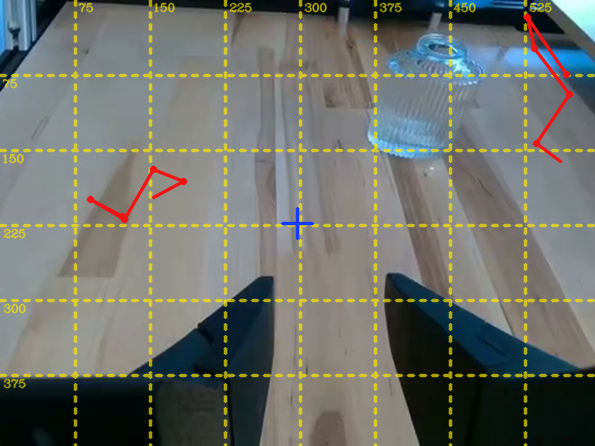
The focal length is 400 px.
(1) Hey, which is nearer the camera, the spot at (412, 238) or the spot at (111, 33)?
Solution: The spot at (412, 238).
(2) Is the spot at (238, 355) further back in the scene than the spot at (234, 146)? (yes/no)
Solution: No.
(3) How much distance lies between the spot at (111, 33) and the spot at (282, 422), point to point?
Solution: 16 inches.
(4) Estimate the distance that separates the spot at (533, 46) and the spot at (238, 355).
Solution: 21 inches.
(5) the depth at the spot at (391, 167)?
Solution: 12 inches.
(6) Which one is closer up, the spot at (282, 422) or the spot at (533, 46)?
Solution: The spot at (282, 422).
